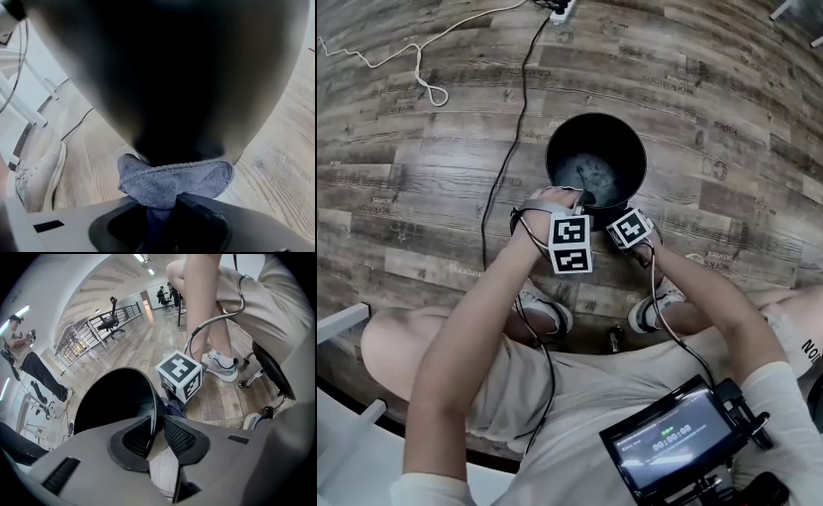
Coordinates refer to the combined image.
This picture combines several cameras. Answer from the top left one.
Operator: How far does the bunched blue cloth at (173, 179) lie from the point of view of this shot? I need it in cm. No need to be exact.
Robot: Roughly 8 cm.
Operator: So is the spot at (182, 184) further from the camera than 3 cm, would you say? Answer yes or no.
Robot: yes
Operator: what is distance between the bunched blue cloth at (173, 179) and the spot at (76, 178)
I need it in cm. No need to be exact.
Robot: roughly 25 cm
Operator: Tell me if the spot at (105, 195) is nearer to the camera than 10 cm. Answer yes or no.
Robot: no
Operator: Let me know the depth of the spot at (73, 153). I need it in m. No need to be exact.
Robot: About 0.26 m from the camera.
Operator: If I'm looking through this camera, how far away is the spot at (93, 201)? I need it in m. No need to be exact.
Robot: Maybe 0.15 m.
